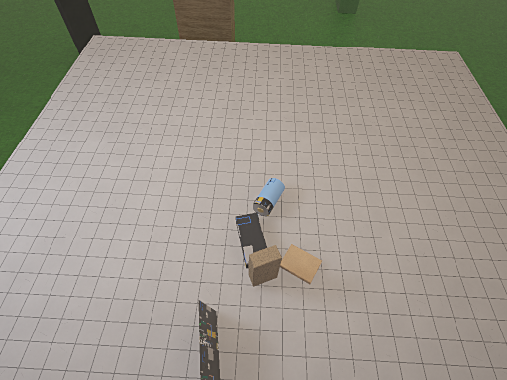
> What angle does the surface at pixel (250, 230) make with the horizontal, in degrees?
0 deg.
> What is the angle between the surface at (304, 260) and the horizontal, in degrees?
0 deg.
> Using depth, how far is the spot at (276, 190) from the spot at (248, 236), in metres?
0.096 m.
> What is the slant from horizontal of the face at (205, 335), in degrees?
74 deg.
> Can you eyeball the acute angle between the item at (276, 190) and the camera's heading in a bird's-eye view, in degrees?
27 deg.
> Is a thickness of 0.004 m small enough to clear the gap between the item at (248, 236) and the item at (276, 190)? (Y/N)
Y.
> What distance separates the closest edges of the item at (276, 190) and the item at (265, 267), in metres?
0.085 m.
